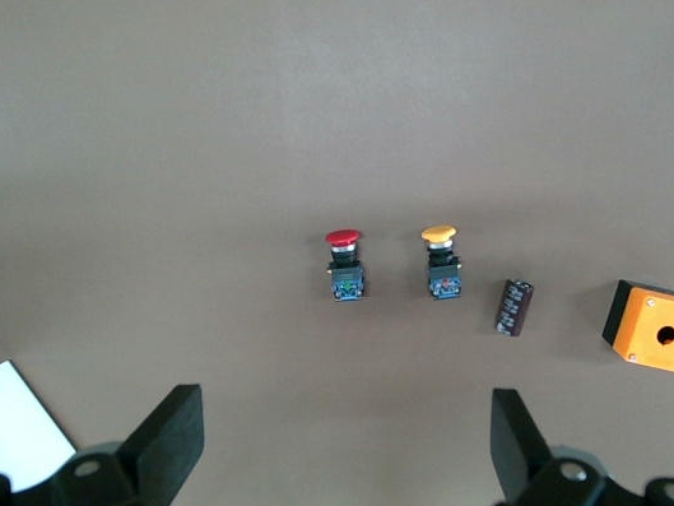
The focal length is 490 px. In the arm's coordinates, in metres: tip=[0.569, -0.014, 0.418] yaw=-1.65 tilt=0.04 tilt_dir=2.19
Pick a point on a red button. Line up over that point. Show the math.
Red button: pixel (343, 237)
Going straight down, the gripper lands at: (382, 221)
Gap right in the image: about -0.043 m
Gap up in the image: about -0.013 m
Image right, in the arm's axes = (cos(yaw), sin(yaw)) = (cos(-1.65), sin(-1.65)) = (-0.079, -0.997)
Image up, in the arm's axes = (-sin(yaw), cos(yaw)) = (0.997, -0.079)
Move = gap right * image right + gap up * image up = -0.043 * (-0.079, -0.997) + (-0.013) * (0.997, -0.079) = (-0.010, 0.044) m
Target = tip + move = (0.569, -0.014) + (-0.010, 0.044) = (0.559, 0.030) m
Distance to move = sqrt((-0.010)^2 + 0.044^2) = 0.045 m
Lined up before the move (within 0.02 m)? 0.045 >= 0.02, so no
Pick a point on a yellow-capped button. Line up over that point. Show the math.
Yellow-capped button: pixel (436, 235)
Going straight down, the gripper lands at: (382, 221)
Gap right in the image: about 0.061 m
Gap up in the image: about -0.011 m
Image right, in the arm's axes = (cos(yaw), sin(yaw)) = (cos(-1.65), sin(-1.65)) = (-0.079, -0.997)
Image up, in the arm's axes = (-sin(yaw), cos(yaw)) = (0.997, -0.079)
Move = gap right * image right + gap up * image up = 0.061 * (-0.079, -0.997) + (-0.011) * (0.997, -0.079) = (-0.016, -0.060) m
Target = tip + move = (0.569, -0.014) + (-0.016, -0.060) = (0.553, -0.074) m
Distance to move = sqrt((-0.016)^2 + (-0.060)^2) = 0.062 m
Lined up before the move (within 0.02 m)? 0.062 >= 0.02, so no
